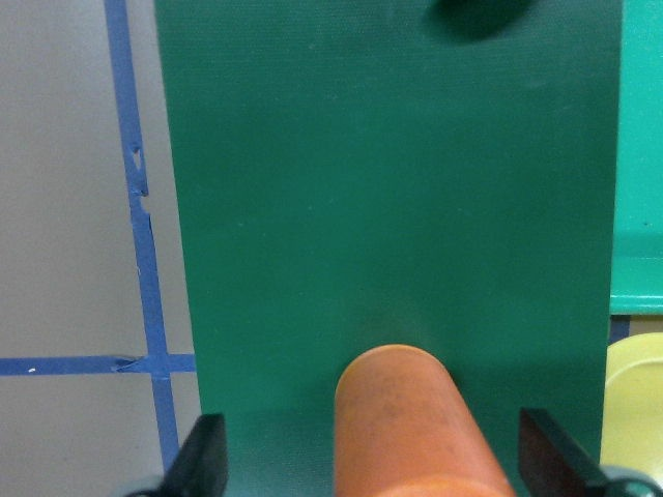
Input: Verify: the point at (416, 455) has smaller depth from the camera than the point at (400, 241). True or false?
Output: true
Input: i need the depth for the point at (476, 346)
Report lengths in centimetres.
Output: ~17.2 centimetres
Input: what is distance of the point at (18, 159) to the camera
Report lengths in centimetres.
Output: ~23.5 centimetres
